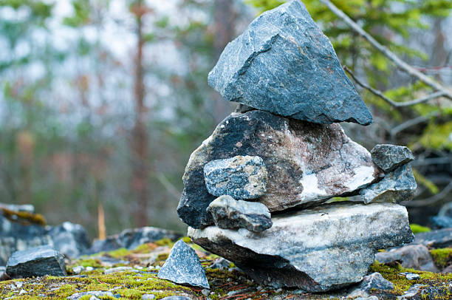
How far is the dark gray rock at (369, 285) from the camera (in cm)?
304.9
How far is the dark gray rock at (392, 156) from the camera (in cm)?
337.1
